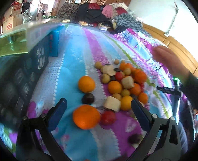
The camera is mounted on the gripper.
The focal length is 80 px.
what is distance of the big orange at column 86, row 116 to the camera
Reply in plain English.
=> The distance from the camera to the big orange at column 86, row 116 is 9.9cm.
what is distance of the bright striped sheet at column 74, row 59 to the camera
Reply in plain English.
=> The distance from the camera to the bright striped sheet at column 74, row 59 is 23.3cm.
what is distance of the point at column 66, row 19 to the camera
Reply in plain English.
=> The distance from the camera to the point at column 66, row 19 is 119.2cm.
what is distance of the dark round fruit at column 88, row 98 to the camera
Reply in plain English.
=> The distance from the camera to the dark round fruit at column 88, row 98 is 13.8cm.
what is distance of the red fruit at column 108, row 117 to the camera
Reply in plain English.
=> The distance from the camera to the red fruit at column 108, row 117 is 12.2cm.
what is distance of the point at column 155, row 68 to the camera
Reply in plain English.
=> The distance from the camera to the point at column 155, row 68 is 53.3cm.
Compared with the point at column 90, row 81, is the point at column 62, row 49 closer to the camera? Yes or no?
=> no
